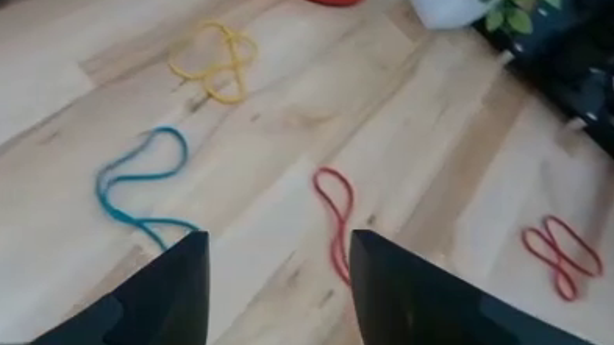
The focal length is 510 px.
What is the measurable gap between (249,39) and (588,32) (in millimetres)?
365

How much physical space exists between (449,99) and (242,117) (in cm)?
23.6

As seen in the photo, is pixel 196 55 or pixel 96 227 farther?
pixel 196 55

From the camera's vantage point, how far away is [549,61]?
0.596m

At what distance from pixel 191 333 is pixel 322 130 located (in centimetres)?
34.8

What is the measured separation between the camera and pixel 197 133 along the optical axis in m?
0.359

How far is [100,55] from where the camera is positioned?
34.7 centimetres

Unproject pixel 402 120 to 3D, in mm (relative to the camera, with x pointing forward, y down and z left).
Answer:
(474, -47, -84)

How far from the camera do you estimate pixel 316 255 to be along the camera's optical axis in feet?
1.187

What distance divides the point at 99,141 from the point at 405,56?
325 millimetres

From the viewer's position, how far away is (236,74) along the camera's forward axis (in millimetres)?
403

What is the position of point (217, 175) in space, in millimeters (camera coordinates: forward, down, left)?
(351, 2, 63)

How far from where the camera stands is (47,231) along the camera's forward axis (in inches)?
10.89

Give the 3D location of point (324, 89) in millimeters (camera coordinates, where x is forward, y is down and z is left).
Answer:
(444, -72, -13)

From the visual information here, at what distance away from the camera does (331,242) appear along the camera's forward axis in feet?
1.227

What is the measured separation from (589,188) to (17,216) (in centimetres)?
54.6

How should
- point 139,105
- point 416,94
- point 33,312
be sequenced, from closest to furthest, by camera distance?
point 33,312
point 139,105
point 416,94

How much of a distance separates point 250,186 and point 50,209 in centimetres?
13.6

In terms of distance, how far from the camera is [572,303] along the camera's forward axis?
0.471 metres

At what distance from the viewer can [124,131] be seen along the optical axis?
0.330 m

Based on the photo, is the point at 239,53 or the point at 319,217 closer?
the point at 319,217

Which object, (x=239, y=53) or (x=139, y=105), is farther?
(x=239, y=53)

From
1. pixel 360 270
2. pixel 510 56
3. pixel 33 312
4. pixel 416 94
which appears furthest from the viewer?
pixel 510 56
